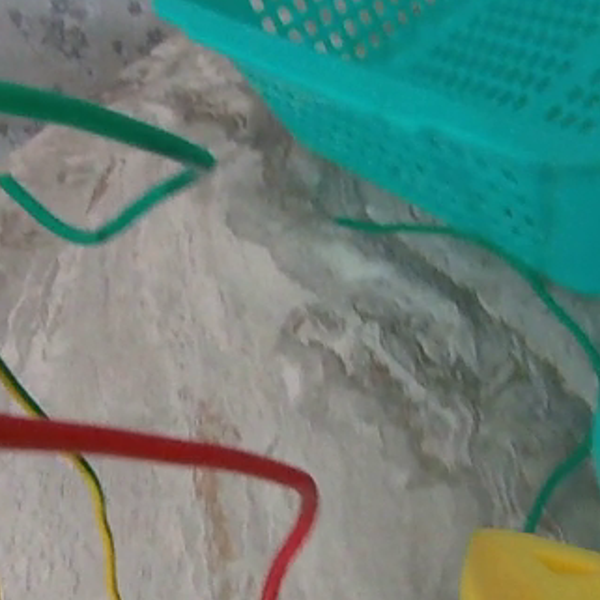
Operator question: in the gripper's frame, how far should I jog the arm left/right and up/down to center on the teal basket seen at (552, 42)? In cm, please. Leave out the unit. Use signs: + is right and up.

(16.8, 3.1)

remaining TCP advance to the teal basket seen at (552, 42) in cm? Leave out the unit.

31.8

